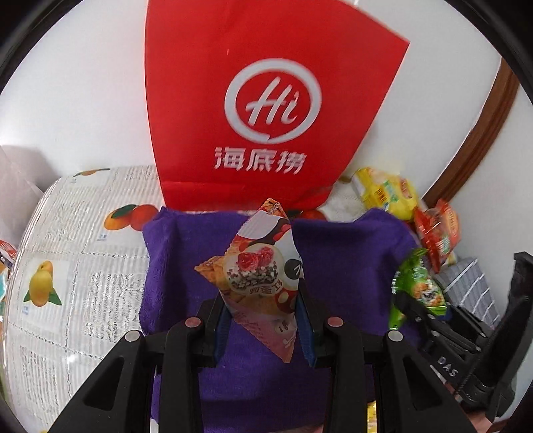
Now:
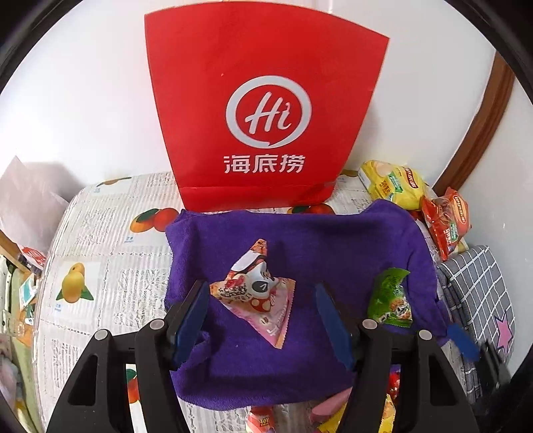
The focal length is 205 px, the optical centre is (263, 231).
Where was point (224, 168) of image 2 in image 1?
[214, 162]
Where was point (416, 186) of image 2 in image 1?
[410, 196]
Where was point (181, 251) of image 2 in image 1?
[159, 254]
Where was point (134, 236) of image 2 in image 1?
[107, 235]
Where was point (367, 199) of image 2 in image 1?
[361, 207]
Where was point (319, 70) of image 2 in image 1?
[335, 62]
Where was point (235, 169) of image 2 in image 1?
[226, 164]
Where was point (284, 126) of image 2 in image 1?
[288, 119]
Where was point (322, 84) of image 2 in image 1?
[336, 78]
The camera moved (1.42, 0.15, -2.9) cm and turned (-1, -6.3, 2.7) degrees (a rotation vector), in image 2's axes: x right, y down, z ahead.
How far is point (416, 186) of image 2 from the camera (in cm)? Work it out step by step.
Same point in image 1: (410, 196)
Lens distortion: too large to triangulate
Depth by eye ≈ 32.7 cm
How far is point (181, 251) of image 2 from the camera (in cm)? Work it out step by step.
Same point in image 1: (159, 254)
Lens distortion: too large to triangulate
Depth by eye ≈ 21.2 cm
